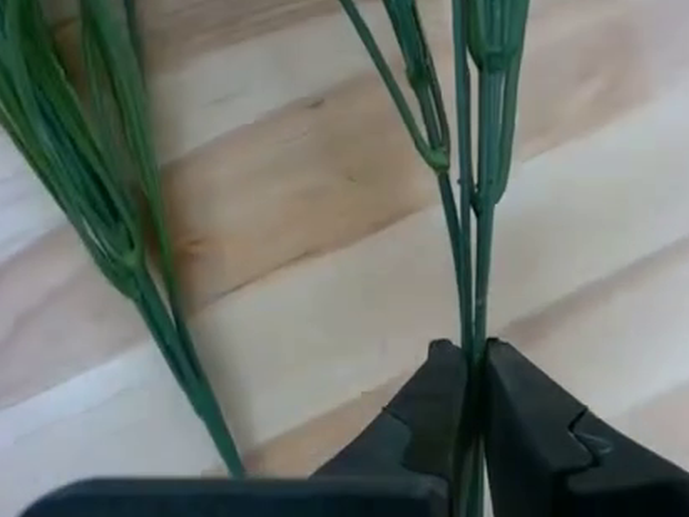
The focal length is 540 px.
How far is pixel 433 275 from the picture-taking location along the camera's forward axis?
0.161 m

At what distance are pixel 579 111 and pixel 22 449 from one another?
0.192m

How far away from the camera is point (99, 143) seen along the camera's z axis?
0.482 feet

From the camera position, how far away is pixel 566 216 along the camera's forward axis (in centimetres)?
15.8

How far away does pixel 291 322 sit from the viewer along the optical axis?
0.539ft

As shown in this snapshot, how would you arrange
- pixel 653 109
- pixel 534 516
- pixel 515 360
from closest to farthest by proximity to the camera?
pixel 534 516 → pixel 515 360 → pixel 653 109

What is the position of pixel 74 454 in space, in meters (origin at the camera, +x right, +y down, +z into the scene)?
(-0.079, 0.058, 0.172)

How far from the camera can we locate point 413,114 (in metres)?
0.154

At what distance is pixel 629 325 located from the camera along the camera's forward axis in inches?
6.41

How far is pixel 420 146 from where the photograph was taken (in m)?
0.151

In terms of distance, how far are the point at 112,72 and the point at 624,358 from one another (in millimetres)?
170

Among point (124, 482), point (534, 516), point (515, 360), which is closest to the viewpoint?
point (124, 482)

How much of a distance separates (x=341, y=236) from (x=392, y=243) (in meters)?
0.015

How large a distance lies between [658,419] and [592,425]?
0.426ft

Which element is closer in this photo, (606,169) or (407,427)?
(407,427)

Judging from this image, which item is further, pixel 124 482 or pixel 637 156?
pixel 637 156

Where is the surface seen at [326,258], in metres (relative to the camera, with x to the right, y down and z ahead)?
(-0.005, 0.000, 0.161)

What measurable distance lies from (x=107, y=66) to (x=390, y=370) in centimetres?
11.3

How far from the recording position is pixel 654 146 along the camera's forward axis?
154mm

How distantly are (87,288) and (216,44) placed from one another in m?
0.077

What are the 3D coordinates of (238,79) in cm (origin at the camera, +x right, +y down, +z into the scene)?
(-2.8, -4.9, 15.3)

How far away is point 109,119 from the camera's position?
0.496ft

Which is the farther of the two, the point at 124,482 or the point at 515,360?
the point at 515,360
